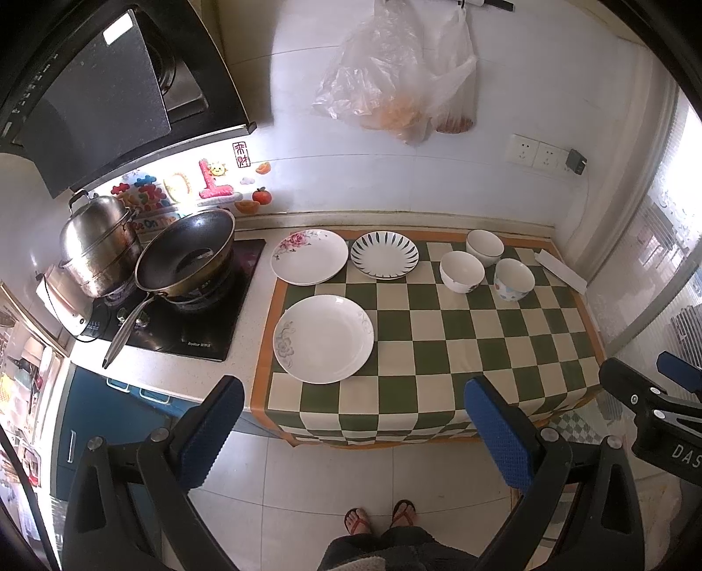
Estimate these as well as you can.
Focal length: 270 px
Does the large white plate near (323,338) appear deeper in the image than the blue-striped plate near (385,261)?
Answer:
no
Guess how far the blue-patterned bowl near (513,280) is from the lens. I need it in mm. Tell me briefly.
Answer:
636 mm or so.
When you look at this picture and think about how far things are from the camera, which would you say is nearer, the green checked cloth near (461,343) or the flowered bowl near (462,272)? Tell me briefly.
Answer:
The closer one is the green checked cloth.
Please tell me the depth of the rose-patterned plate near (309,262) as seen from the camera. I need it in mm. Tell me briefly.
Answer:
Its depth is about 728 mm.
